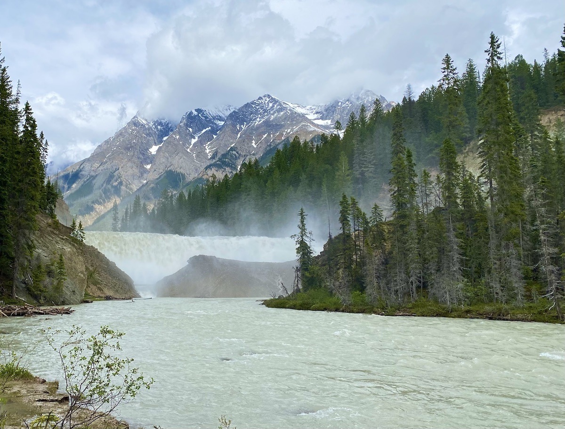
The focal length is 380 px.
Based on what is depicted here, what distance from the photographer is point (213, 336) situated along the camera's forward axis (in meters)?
21.4

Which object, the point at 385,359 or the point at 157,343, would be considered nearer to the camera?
the point at 385,359

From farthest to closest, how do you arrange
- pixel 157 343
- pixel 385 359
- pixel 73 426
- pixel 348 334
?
1. pixel 348 334
2. pixel 157 343
3. pixel 385 359
4. pixel 73 426

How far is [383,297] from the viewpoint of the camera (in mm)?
40281

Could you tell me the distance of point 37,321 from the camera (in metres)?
27.1

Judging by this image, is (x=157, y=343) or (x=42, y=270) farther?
(x=42, y=270)

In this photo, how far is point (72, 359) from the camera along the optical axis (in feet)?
51.3

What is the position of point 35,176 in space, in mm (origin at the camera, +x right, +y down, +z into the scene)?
(-25062, -3815, 38969)

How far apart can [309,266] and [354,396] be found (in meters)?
39.1

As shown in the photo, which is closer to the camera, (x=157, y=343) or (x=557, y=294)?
(x=157, y=343)

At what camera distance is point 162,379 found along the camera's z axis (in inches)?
504

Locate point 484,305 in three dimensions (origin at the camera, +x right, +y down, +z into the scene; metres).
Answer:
(17.86, 8.05, 34.06)

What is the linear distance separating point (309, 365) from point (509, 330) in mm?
16034

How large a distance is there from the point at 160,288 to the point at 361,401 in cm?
5683

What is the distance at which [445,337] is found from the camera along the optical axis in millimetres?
21703

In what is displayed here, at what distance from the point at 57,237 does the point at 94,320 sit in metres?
25.7

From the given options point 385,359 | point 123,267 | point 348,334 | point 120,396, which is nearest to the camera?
point 120,396

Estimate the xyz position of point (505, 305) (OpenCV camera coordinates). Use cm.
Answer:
(1846, 755, 3180)

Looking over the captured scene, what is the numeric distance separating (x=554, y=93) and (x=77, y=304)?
306ft

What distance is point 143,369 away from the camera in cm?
1402

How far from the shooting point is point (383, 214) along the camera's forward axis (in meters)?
76.9

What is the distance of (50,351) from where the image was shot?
1723 cm

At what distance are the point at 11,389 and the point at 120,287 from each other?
169 feet
